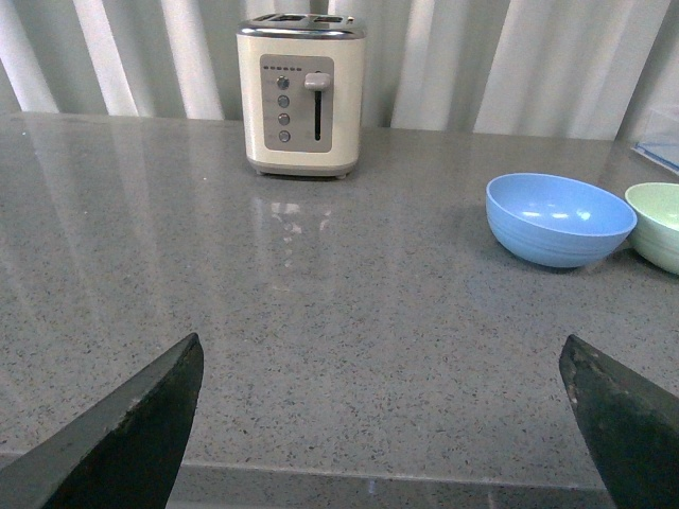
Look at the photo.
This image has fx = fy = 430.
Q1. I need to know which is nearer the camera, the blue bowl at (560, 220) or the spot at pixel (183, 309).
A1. the spot at pixel (183, 309)

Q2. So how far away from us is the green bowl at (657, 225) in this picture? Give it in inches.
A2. 15 in

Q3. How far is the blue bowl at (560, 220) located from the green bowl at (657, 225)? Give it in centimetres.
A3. 9 cm

